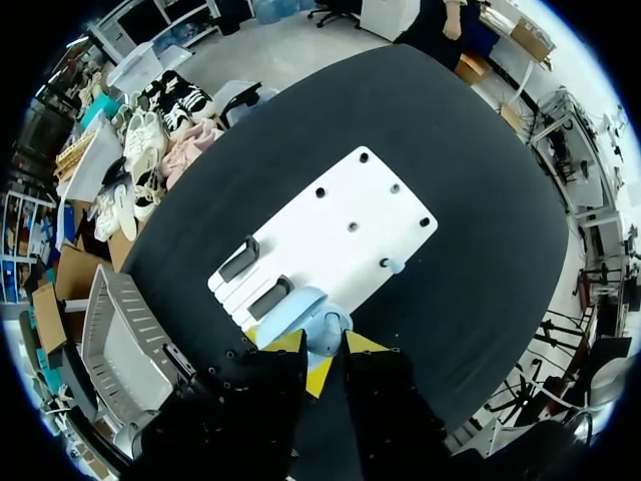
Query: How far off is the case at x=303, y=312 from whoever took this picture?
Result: approx. 0.101 metres
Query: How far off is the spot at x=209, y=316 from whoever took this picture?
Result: approx. 0.269 metres
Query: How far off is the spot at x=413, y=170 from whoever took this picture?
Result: approx. 0.280 metres
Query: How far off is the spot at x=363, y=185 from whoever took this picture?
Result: approx. 0.271 metres
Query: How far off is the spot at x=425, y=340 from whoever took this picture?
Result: approx. 0.263 metres
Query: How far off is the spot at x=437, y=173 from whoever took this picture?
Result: approx. 0.279 metres
